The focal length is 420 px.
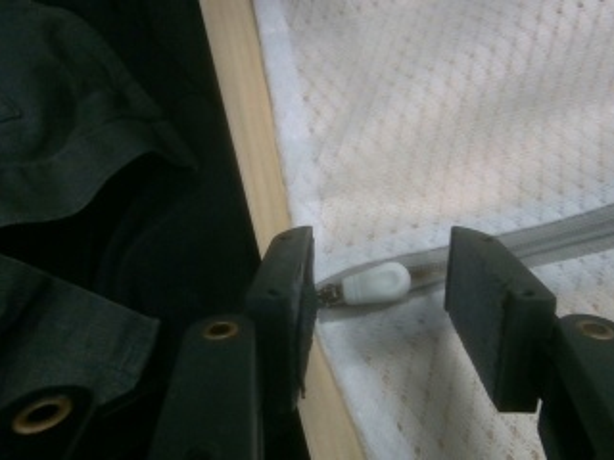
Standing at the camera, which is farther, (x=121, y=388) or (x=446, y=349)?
(x=121, y=388)

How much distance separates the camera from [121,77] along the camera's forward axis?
0.782 feet

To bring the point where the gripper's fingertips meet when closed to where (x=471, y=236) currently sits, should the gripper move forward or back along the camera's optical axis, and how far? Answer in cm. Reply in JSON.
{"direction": "back", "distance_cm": 2.2}

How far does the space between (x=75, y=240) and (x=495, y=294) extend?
0.616 feet

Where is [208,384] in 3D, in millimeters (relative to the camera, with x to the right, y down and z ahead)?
(-13, 21, 57)

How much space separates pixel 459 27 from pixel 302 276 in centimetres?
12.6

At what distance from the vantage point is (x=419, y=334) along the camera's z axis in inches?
4.83

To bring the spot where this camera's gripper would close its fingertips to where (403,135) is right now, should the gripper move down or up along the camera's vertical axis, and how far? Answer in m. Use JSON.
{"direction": "up", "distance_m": 0.040}

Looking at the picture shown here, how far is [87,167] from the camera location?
202mm

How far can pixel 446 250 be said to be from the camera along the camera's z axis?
12.8 cm

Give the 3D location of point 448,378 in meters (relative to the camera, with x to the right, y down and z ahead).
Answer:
(0.041, 0.043, 0.118)

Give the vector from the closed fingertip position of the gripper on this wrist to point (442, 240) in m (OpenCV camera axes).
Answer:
(0.025, -0.003, 0.019)

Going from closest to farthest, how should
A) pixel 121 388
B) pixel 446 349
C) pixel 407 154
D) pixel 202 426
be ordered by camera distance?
pixel 202 426, pixel 446 349, pixel 407 154, pixel 121 388

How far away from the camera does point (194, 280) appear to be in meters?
0.189

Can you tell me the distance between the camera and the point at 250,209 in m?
0.151

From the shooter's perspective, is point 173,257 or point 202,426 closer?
point 202,426

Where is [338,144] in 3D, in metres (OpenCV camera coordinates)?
(0.012, -0.030, 0.148)

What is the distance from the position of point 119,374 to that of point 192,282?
4.6 centimetres

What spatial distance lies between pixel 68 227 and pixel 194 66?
10.6cm

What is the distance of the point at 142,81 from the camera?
237mm

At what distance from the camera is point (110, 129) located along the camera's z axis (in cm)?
21.2

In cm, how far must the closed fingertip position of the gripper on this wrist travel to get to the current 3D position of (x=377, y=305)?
2.3

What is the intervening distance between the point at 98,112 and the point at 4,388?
132 mm

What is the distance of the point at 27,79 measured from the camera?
218 millimetres

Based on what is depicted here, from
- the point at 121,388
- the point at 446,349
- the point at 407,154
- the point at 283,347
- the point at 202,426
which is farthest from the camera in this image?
the point at 121,388

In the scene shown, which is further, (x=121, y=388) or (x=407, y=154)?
(x=121, y=388)
